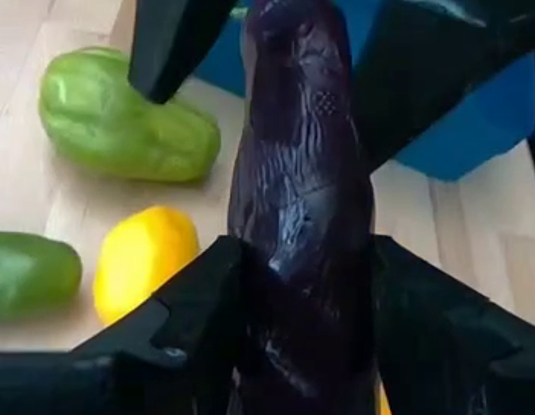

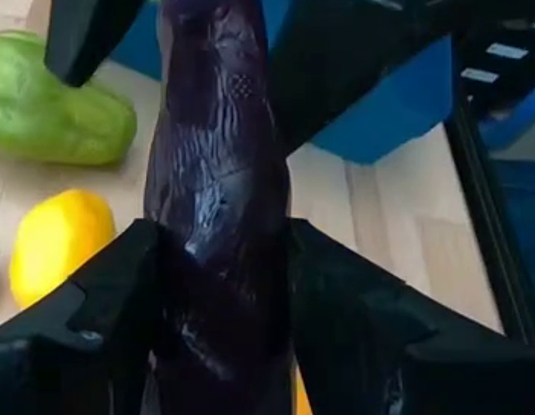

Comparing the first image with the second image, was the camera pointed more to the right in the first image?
no
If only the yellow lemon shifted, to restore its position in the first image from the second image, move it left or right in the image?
right
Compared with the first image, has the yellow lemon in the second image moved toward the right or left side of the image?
left
